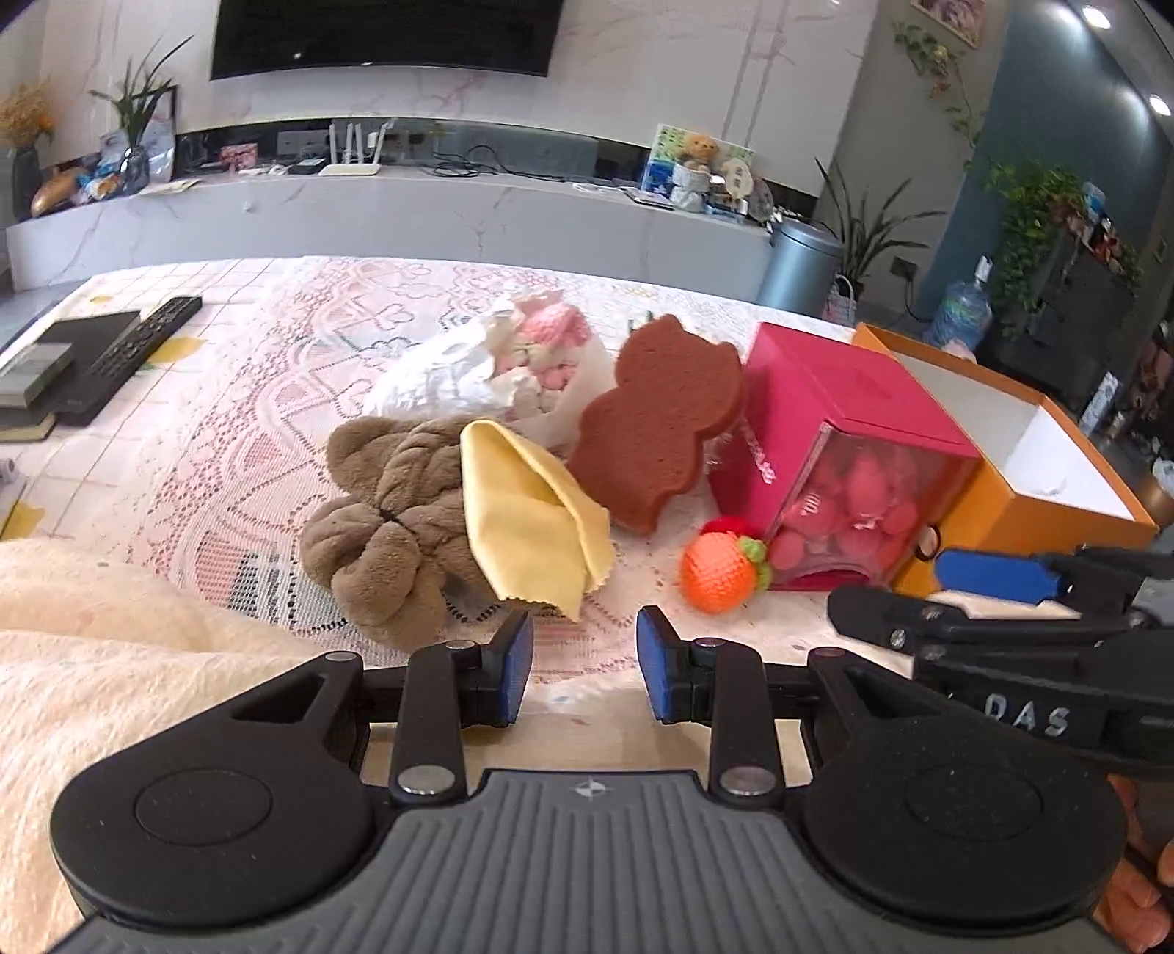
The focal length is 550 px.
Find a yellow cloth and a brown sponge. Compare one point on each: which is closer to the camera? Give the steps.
Yellow cloth: pixel (529, 514), depth ≈ 24.6 cm
Brown sponge: pixel (661, 426), depth ≈ 31.4 cm
Compare the depths: 24.6 < 31.4
Answer: yellow cloth
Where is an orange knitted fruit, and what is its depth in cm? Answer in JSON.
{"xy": [720, 573], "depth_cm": 28.0}
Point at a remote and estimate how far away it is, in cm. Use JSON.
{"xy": [140, 346], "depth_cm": 36.5}
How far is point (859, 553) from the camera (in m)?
0.314
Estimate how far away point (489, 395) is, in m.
0.300
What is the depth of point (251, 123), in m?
1.380
